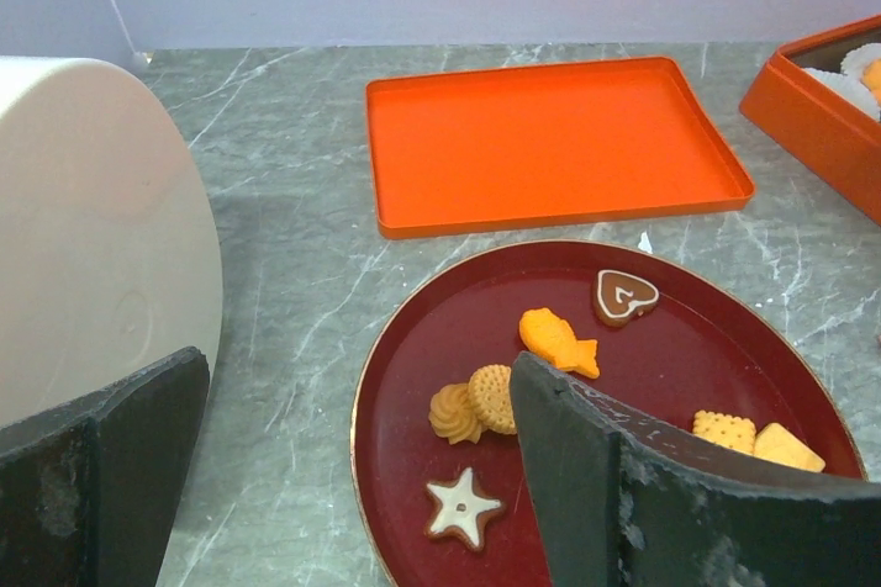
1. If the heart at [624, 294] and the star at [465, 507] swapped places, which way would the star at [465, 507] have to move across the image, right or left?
Right.
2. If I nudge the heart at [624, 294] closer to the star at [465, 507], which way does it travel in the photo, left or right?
Left.
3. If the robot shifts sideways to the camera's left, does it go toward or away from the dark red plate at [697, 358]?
Away from.
